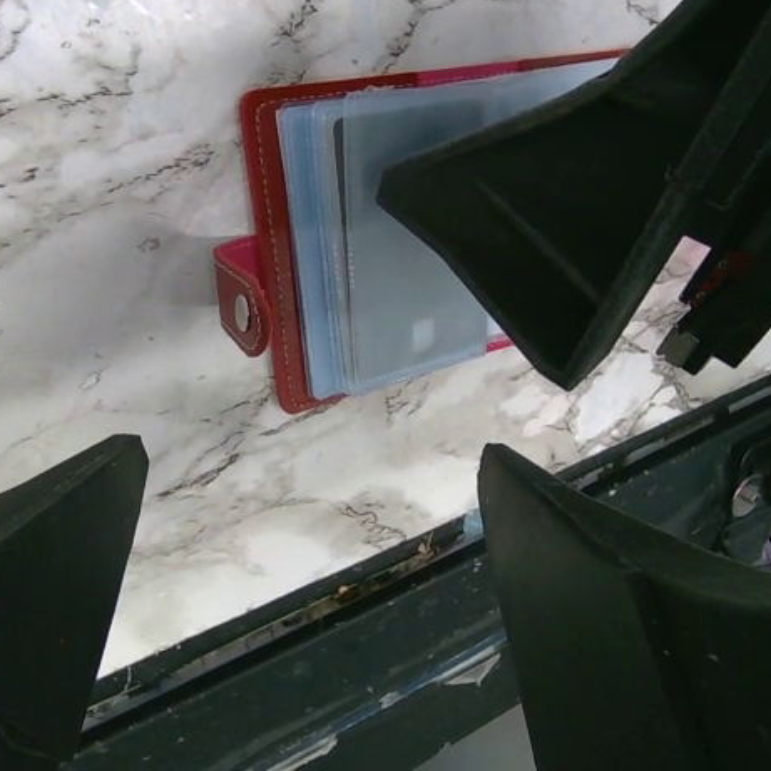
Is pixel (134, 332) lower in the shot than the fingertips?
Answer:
no
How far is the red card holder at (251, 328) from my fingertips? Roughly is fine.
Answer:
approx. 4cm
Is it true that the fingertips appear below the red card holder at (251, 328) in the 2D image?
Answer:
yes
